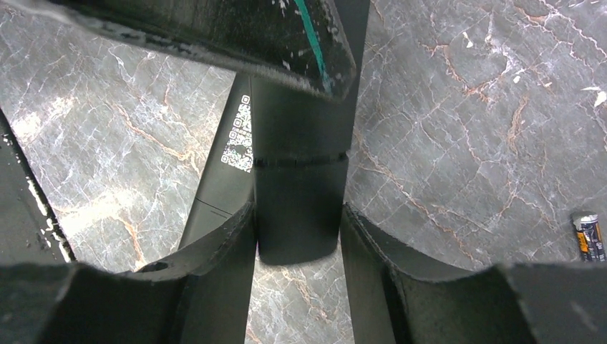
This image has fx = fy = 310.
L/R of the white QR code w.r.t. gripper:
Left
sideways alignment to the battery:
Right by 6 in
